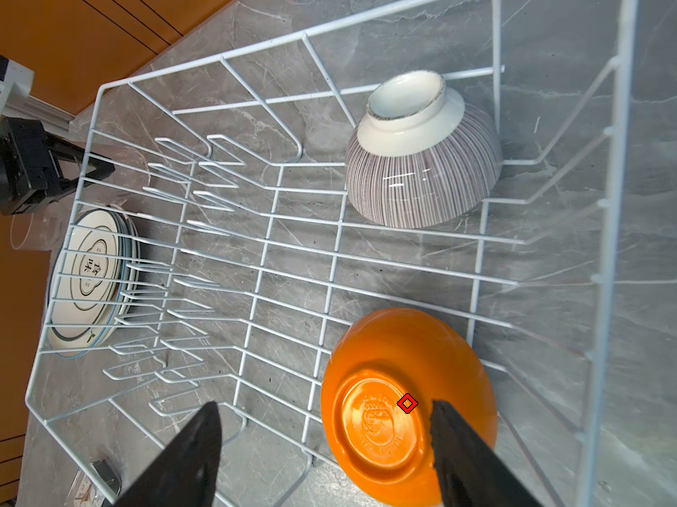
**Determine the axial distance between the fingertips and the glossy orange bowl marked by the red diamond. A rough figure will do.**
4 centimetres

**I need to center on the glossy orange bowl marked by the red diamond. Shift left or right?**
right

